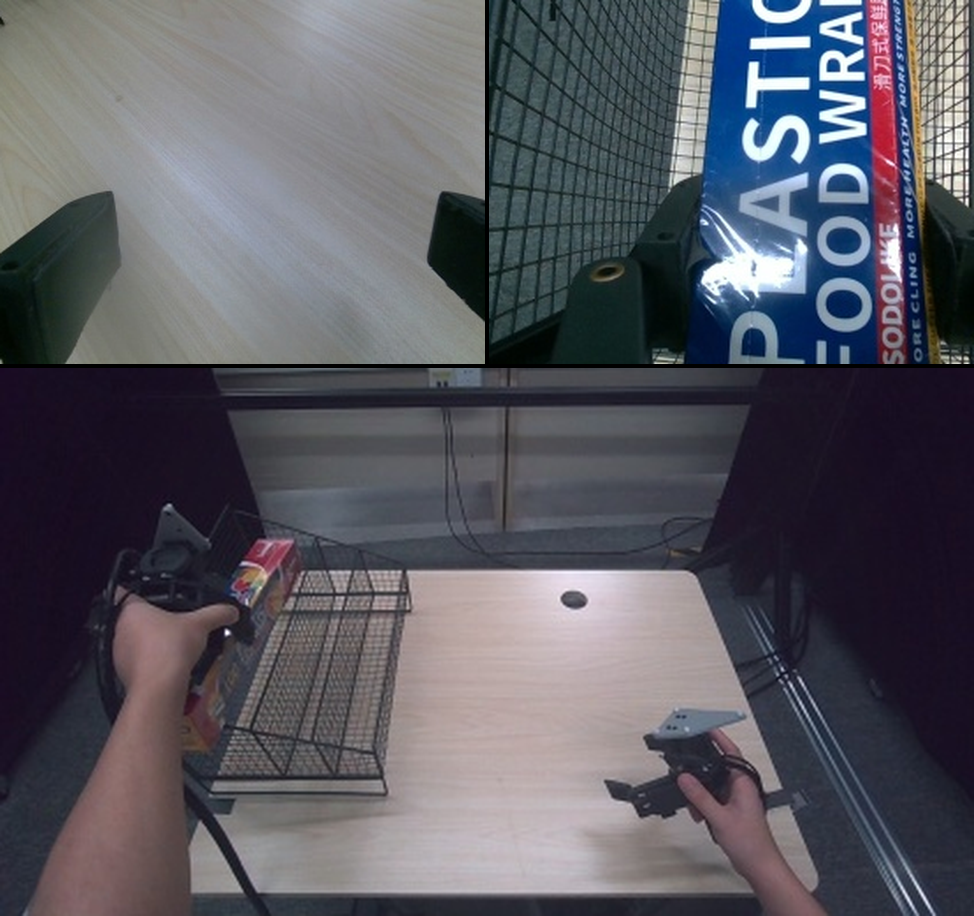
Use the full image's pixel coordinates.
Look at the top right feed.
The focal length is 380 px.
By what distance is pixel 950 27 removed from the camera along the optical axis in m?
0.33

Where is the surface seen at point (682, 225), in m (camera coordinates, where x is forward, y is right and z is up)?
(0.080, -0.010, -0.009)

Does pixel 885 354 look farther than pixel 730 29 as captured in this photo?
No

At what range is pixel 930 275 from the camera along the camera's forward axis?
7.6cm

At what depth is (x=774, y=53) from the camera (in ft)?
0.31

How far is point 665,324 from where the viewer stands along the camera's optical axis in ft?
0.26

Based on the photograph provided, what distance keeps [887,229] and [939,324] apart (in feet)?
0.07

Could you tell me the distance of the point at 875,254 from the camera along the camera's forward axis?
7.5 centimetres

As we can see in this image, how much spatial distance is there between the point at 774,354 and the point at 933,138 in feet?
1.02

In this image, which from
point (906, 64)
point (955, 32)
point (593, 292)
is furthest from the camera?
point (955, 32)

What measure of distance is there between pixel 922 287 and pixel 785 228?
0.03 meters

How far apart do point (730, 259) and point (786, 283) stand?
0.042 feet

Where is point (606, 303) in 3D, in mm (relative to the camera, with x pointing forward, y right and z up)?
(64, -20, -20)

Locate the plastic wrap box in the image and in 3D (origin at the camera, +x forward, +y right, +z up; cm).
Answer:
(807, 170), at (8.3, 1.7, 0.3)

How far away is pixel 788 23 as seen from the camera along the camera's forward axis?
0.10 m

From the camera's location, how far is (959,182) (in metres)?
0.32

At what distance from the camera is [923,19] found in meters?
0.33

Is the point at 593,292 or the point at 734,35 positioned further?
the point at 734,35
